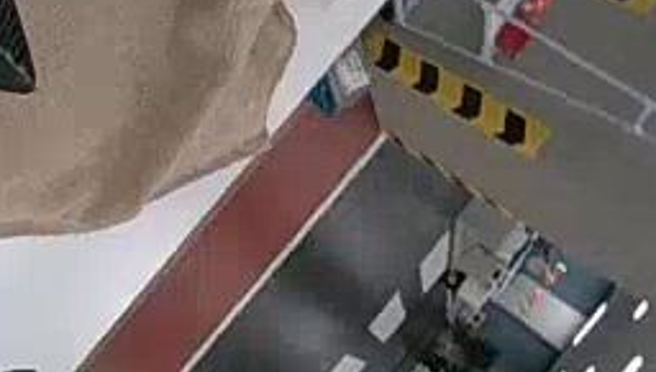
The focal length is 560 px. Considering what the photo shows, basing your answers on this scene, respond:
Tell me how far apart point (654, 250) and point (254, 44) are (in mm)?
2112

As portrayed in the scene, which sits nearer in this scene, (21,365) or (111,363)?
(21,365)

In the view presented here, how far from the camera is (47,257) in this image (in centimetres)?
37.9

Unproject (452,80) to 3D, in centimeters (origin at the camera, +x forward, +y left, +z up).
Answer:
(222.4, -45.9, 39.4)

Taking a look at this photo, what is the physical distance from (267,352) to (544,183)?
2421 millimetres

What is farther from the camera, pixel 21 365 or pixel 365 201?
pixel 365 201

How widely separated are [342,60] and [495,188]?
99.0 cm

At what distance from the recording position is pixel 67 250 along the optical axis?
393 mm

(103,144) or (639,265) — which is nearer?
(103,144)

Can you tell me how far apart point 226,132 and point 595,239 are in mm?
2228

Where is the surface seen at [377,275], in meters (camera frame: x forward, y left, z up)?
(5.165, -0.438, -0.831)

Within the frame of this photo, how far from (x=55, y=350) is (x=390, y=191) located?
357.3 centimetres

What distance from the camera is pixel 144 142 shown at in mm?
368

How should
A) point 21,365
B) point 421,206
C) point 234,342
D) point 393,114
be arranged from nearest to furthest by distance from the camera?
point 21,365
point 393,114
point 234,342
point 421,206

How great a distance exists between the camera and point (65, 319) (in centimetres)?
43.7

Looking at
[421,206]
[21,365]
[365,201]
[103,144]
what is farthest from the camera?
[421,206]

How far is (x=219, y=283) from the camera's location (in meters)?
2.627

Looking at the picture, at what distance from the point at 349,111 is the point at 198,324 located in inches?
50.64

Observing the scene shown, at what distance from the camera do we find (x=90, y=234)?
1.332 ft

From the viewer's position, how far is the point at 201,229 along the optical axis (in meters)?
2.211

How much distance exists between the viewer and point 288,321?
12.784ft

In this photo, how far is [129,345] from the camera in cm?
226.8

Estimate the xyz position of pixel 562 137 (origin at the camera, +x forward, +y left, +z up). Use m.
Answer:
(2.087, -0.810, 0.165)
